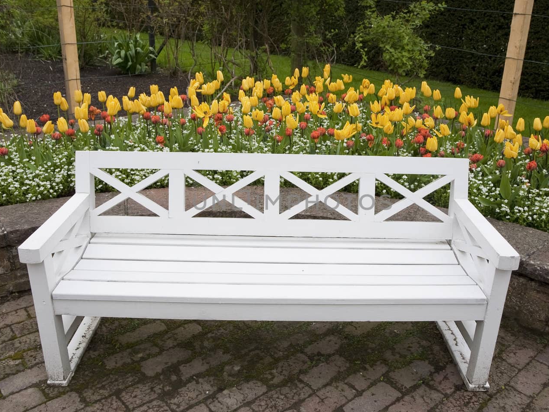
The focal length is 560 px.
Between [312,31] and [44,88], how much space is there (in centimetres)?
384

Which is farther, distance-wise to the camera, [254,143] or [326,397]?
[254,143]

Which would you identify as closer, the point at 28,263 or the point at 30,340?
the point at 28,263

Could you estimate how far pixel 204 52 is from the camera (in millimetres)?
8081

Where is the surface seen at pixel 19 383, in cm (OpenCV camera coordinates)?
(-114, 79, 256)

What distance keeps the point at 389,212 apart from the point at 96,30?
8.35 m

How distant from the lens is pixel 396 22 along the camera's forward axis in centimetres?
611

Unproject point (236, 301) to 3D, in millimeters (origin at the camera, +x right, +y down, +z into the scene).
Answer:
(-157, 392, 2322)

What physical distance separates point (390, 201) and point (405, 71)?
3.79 meters

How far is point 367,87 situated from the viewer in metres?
4.52

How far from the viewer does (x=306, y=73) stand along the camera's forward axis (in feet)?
16.6

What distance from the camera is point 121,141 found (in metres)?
3.95

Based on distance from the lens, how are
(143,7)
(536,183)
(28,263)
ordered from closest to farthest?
(28,263) → (536,183) → (143,7)

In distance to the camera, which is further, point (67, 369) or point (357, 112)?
point (357, 112)

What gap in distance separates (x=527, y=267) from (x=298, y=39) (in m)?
4.53

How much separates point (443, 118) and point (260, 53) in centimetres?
288

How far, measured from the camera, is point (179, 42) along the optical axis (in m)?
8.94

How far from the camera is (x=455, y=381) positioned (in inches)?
102

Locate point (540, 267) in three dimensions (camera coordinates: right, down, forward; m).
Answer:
(1.32, 0.31, 2.76)

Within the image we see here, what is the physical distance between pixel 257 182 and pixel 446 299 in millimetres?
1899

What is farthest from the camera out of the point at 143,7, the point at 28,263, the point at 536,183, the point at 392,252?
the point at 143,7

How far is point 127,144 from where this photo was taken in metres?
3.95

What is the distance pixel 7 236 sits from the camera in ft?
10.0
